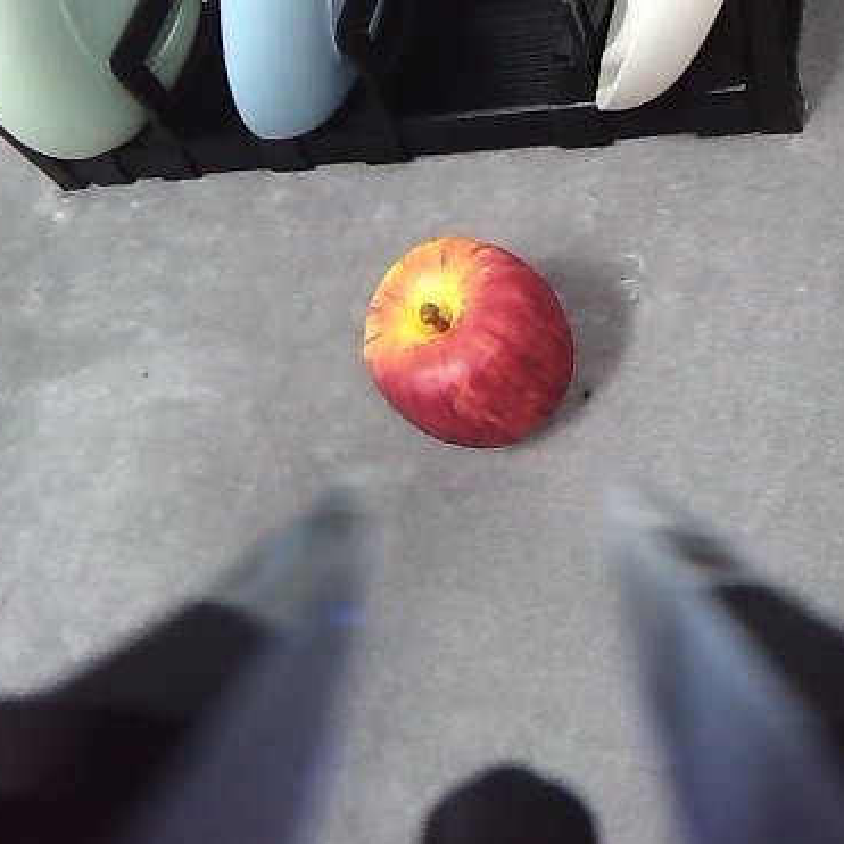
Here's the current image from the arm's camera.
My fingers vs the apple: how far apart, left to right?

Left: 0.8 cm.

What's the forward offset of the apple from the fingertips along the tool axis?
1. 1.9 cm
2. 4.1 cm
3. 19.4 cm
4. 9.0 cm

3.

